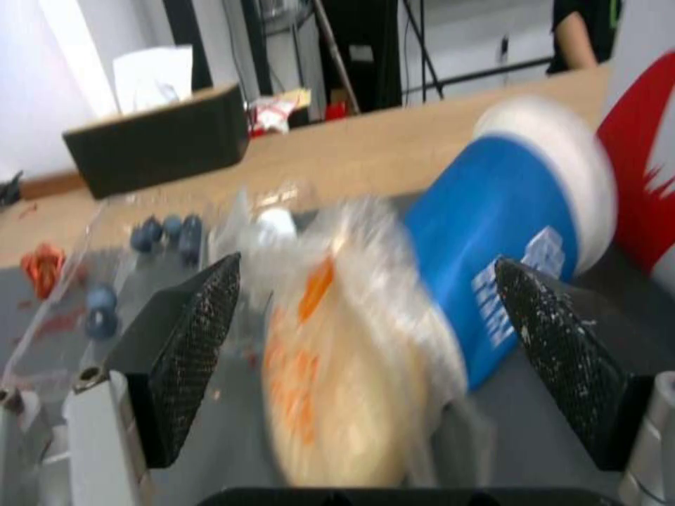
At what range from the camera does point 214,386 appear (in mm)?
217

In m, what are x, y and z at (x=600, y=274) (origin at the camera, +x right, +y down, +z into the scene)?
(0.173, 0.011, 0.222)

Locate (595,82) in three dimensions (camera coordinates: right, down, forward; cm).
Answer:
(36.6, -18.1, 47.7)

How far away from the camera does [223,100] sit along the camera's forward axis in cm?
46.9

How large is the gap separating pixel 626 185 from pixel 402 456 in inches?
7.26

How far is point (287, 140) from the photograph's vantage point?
1.824ft

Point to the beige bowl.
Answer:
(338, 394)

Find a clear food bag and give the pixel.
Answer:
[351, 232]

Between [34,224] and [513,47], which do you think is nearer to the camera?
[34,224]

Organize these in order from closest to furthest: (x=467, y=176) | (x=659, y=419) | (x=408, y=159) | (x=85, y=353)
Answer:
1. (x=659, y=419)
2. (x=467, y=176)
3. (x=85, y=353)
4. (x=408, y=159)

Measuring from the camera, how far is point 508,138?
186 mm

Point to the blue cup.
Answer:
(507, 232)

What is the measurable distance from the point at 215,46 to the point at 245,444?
83.7 centimetres

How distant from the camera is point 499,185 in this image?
0.177 metres

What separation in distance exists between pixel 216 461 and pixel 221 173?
373 millimetres

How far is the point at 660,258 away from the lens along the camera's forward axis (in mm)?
186

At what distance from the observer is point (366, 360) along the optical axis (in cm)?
12.4

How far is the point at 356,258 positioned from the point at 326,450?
0.056 metres

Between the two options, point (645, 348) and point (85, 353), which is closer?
point (645, 348)

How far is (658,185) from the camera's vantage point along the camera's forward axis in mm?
179
